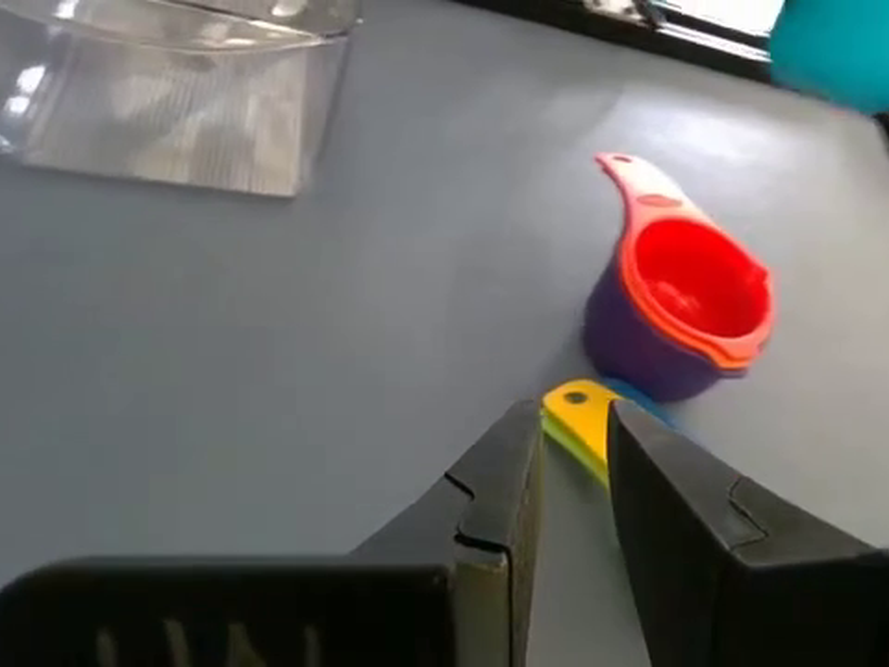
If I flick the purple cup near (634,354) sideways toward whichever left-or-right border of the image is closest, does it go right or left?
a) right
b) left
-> a
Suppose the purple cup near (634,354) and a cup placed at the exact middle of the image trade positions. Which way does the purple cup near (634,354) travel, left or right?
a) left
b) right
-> a
